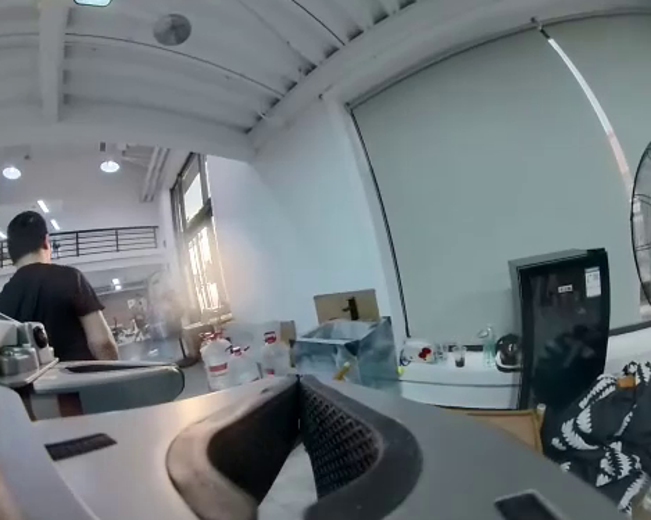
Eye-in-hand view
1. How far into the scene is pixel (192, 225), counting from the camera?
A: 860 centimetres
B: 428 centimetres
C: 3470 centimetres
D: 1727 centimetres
B: 428 centimetres
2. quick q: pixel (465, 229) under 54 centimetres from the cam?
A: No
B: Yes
A: No
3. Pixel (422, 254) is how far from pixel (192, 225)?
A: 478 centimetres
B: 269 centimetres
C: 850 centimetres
A: 478 centimetres
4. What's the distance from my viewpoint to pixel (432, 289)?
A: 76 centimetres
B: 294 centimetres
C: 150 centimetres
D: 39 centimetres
C: 150 centimetres
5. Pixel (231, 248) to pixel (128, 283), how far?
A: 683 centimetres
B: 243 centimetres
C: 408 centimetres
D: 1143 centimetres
C: 408 centimetres
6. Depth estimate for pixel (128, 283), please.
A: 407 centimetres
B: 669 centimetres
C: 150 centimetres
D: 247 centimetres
A: 407 centimetres
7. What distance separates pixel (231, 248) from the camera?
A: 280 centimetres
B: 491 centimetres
A: 280 centimetres
